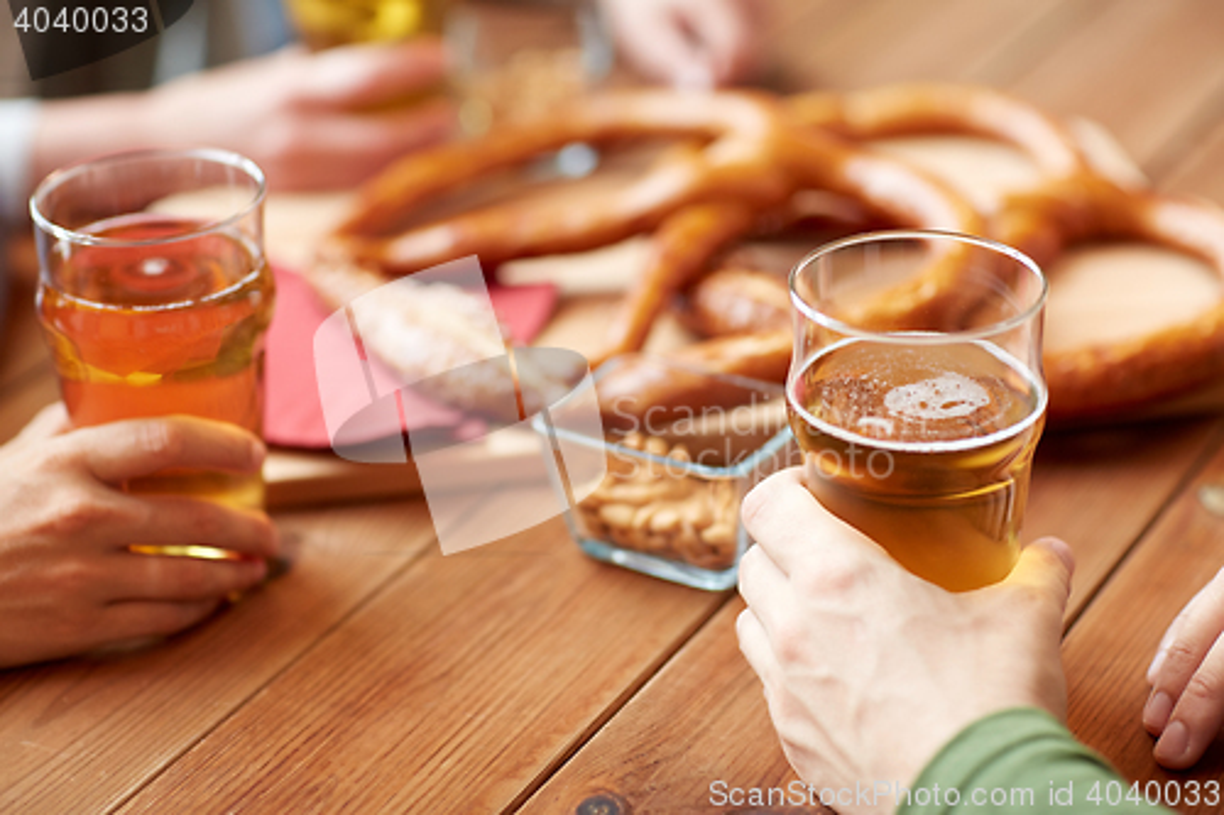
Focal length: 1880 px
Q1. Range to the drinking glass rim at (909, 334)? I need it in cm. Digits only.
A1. 59.5

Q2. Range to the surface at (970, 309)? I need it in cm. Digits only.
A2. 70.3

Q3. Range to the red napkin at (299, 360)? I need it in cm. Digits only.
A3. 88.2

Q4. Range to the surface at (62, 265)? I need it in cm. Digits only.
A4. 72.5

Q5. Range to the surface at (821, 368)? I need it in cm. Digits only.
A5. 64.0

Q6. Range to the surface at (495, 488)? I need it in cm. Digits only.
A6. 81.1

